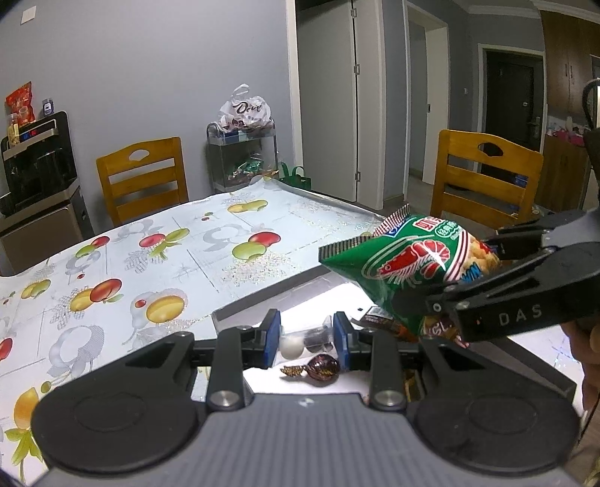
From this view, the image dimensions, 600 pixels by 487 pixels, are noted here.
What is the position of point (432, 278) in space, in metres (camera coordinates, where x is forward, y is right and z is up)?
(0.160, 0.080, -0.018)

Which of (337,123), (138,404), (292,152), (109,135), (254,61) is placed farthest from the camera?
(337,123)

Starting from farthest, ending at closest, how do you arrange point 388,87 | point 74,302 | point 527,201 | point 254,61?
point 388,87, point 254,61, point 527,201, point 74,302

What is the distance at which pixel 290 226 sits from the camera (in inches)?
19.74

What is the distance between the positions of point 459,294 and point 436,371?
0.076 m

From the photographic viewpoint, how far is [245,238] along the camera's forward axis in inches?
18.59

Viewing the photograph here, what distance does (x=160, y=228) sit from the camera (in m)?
0.533

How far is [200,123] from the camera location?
1300mm

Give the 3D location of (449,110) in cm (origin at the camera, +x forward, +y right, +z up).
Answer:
(265.1, 169.6, 164.4)

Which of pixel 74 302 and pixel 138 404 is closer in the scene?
pixel 138 404

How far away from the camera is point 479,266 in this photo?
161 millimetres

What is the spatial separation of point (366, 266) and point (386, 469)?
0.160 metres

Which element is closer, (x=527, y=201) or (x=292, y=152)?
(x=527, y=201)

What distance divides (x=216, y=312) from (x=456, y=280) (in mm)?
212

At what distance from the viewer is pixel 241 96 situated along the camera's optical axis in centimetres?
120.2

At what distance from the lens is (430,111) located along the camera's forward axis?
109.77 inches

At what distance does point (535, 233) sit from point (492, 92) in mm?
4056

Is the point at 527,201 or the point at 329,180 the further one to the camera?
the point at 329,180

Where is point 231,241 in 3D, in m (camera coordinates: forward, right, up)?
(0.464, -0.124, 0.015)

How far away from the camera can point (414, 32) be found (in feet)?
7.284

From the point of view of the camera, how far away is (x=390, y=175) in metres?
2.456

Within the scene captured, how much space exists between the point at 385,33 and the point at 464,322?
8.309 feet

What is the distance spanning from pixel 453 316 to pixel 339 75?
8.518 feet
